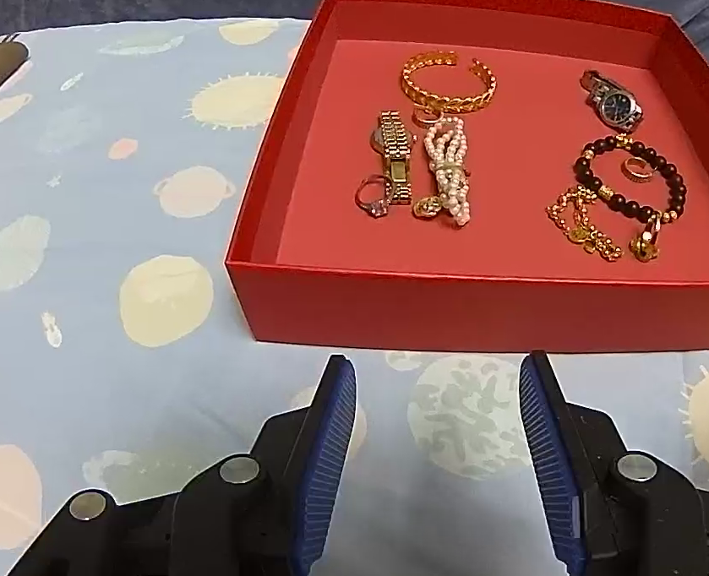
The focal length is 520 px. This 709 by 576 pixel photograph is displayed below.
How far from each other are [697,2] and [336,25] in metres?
0.637

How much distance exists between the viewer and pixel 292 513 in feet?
0.253

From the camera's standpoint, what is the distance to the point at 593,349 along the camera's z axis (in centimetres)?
19.0

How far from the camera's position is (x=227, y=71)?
0.317m

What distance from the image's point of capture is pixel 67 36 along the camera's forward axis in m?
0.371

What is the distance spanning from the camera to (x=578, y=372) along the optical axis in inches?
7.48

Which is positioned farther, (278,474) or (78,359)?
(78,359)

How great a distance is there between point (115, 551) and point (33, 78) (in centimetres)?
39.6

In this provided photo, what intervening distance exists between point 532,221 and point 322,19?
6.67 inches

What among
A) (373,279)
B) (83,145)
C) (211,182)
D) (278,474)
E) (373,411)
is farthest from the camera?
(83,145)

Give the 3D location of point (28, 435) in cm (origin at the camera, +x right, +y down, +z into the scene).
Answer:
(-13.6, 6.2, 18.0)

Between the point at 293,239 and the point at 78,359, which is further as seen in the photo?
the point at 293,239

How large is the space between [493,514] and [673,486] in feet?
0.345

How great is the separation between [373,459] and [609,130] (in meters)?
0.234

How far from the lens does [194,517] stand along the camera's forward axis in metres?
0.072

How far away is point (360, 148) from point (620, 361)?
16.7cm

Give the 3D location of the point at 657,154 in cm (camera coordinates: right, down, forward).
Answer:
(17.4, -7.6, 26.0)

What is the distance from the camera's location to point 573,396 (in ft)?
0.605

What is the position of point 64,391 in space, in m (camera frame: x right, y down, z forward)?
(-0.122, 0.045, 0.192)

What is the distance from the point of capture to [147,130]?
28.4cm

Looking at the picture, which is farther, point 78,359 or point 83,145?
point 83,145

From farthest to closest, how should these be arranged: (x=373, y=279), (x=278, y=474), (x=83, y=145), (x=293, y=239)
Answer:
(x=83, y=145), (x=293, y=239), (x=373, y=279), (x=278, y=474)

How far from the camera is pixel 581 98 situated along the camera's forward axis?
11.58 inches
